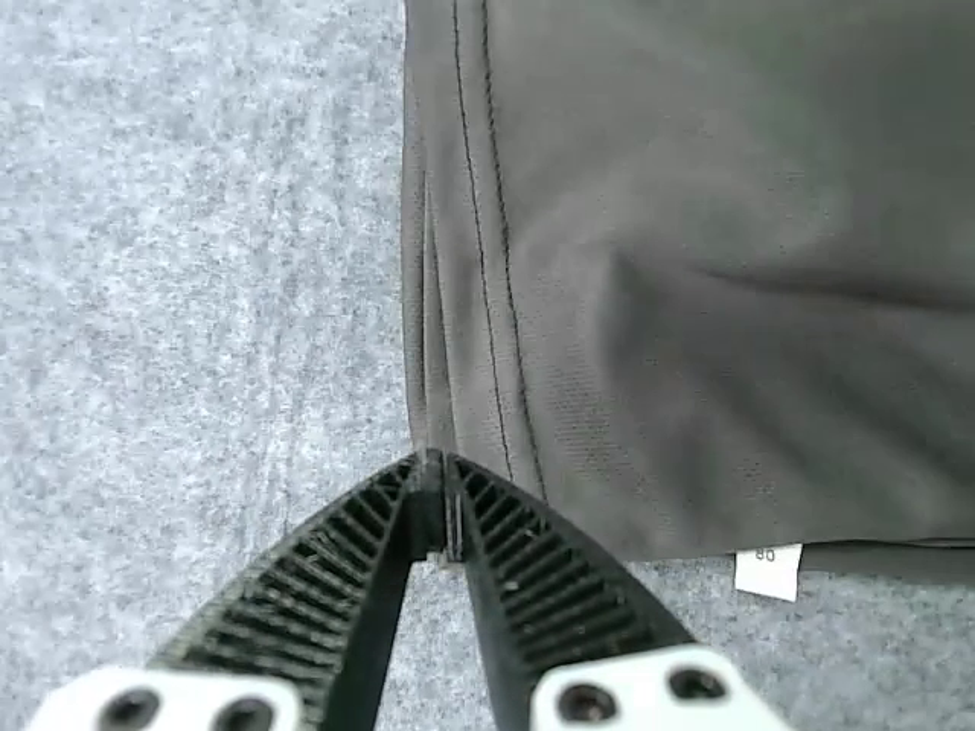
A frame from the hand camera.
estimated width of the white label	0.6 inches
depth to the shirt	6.1 inches
